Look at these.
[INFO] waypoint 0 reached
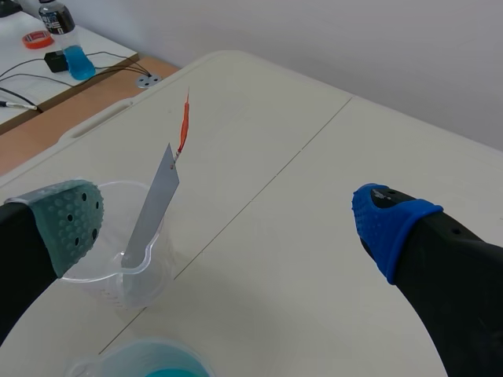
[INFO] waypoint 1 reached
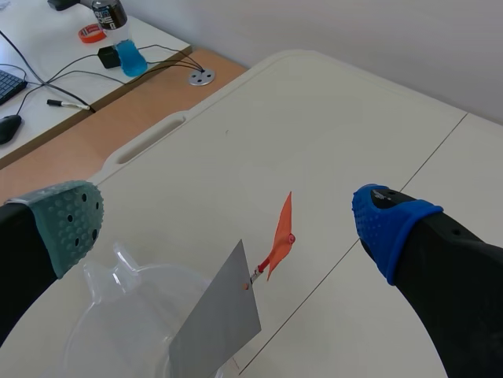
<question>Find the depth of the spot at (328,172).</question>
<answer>Around 33.5 cm</answer>
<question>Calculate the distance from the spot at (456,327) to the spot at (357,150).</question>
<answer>Around 29.4 cm</answer>
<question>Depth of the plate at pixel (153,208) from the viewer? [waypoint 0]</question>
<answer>Around 24.0 cm</answer>
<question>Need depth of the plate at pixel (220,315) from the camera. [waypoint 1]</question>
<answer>Around 16.3 cm</answer>
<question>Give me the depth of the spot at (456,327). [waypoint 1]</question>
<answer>Around 7.1 cm</answer>
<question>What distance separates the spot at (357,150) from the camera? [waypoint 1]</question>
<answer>Around 34.7 cm</answer>
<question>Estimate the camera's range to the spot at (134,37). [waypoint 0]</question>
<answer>Around 98.9 cm</answer>
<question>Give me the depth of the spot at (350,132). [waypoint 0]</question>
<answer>Around 42.8 cm</answer>
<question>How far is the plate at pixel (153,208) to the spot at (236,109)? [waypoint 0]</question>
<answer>Around 26.5 cm</answer>
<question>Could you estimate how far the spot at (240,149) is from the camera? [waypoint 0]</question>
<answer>Around 41.2 cm</answer>
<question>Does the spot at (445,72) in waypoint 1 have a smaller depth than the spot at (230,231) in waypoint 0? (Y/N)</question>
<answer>N</answer>
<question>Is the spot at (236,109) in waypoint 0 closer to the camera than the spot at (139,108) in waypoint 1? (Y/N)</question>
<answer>Y</answer>
